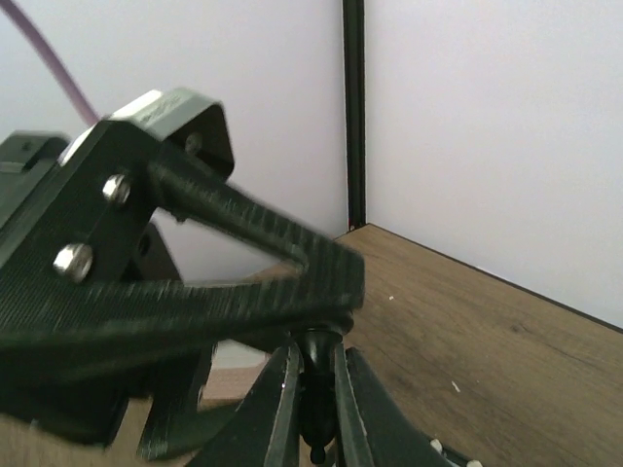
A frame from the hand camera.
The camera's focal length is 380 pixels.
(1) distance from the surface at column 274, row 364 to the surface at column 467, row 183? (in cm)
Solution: 64.4cm
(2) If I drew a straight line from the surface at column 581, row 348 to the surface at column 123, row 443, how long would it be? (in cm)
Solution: 56.1cm
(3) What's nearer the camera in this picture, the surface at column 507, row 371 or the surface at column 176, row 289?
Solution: the surface at column 176, row 289
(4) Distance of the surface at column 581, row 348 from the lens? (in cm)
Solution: 48.1cm
